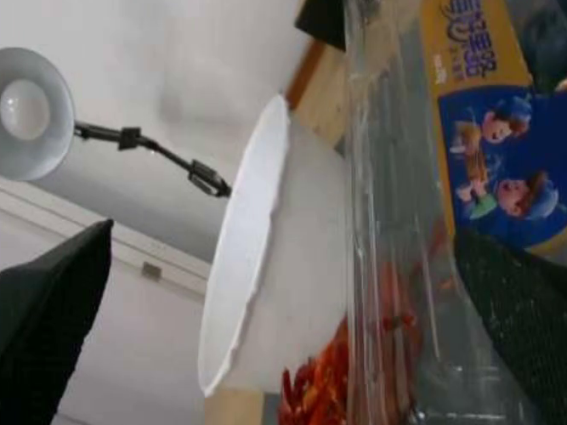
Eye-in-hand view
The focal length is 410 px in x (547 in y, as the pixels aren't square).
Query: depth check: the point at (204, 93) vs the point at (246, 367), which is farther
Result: the point at (204, 93)
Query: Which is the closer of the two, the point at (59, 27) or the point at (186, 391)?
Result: the point at (59, 27)
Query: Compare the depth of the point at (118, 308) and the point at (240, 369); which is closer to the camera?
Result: the point at (240, 369)
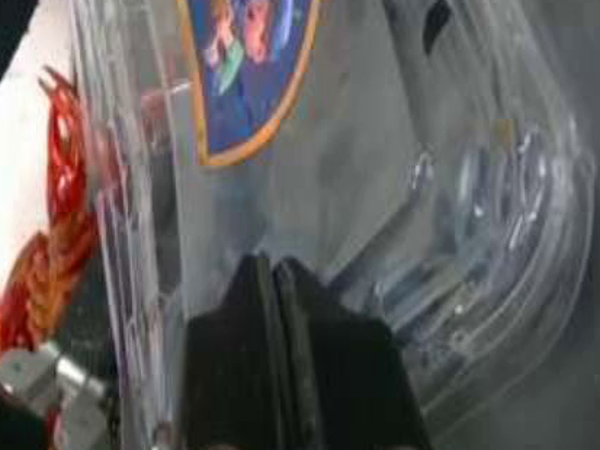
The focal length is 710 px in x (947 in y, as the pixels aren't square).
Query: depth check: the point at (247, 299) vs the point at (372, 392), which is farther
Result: the point at (247, 299)
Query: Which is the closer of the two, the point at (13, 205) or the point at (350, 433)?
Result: the point at (350, 433)
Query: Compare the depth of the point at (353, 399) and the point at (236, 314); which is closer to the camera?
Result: the point at (353, 399)
